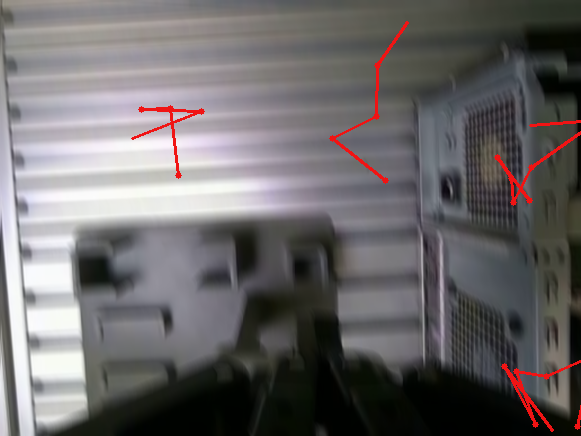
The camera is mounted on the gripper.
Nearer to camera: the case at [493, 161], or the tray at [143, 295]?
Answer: the case
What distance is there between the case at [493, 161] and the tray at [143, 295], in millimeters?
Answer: 284 mm
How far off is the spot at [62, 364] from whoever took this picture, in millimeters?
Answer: 381 mm
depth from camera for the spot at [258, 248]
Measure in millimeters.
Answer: 373 mm
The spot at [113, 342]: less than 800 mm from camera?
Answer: yes
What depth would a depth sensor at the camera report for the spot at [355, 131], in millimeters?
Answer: 372 mm
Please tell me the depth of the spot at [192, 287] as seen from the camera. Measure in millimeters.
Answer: 372 mm
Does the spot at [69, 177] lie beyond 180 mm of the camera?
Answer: yes
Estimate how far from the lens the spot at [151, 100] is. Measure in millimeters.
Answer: 367 mm
